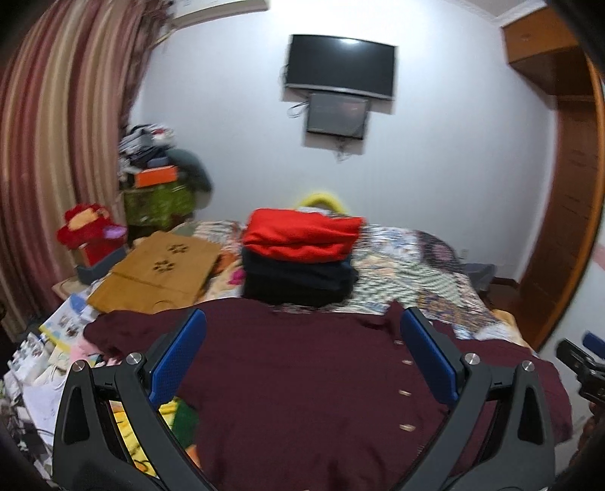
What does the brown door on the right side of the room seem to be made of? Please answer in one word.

Wood

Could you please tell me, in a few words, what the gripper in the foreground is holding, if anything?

Nothing; it looks open and empty.

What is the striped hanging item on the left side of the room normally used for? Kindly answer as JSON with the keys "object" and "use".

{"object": "curtain", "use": "covering a window to block light and give privacy"}

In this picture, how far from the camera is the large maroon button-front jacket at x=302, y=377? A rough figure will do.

12 in

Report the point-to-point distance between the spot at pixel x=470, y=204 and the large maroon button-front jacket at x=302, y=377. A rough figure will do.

72 in

